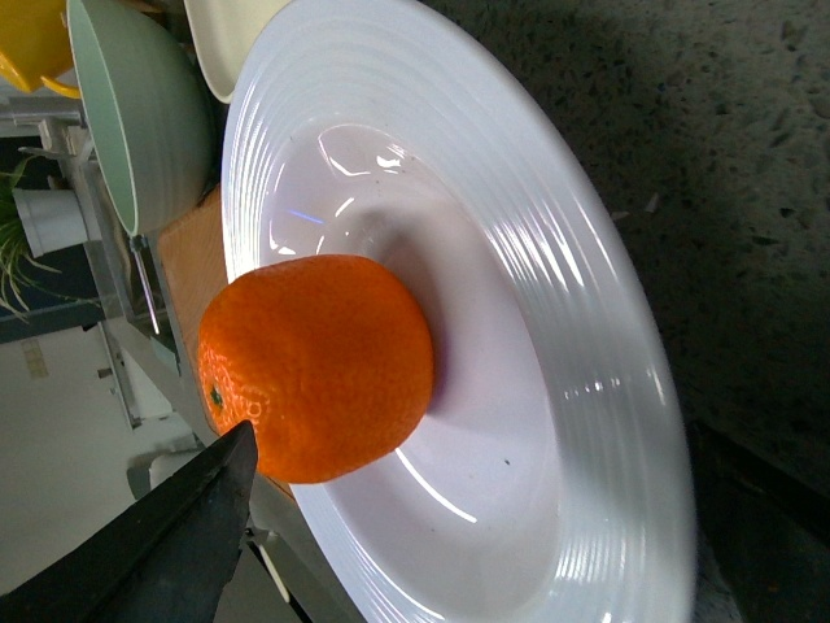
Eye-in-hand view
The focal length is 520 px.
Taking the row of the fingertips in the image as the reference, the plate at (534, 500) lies below it.
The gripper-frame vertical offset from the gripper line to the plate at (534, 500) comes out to 48 millimeters down.
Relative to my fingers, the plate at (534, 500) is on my right.
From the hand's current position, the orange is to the left.
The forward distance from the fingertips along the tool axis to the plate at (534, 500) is 25 millimeters.
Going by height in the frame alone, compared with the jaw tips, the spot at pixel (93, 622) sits lower.
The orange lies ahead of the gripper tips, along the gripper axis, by 44 millimeters.
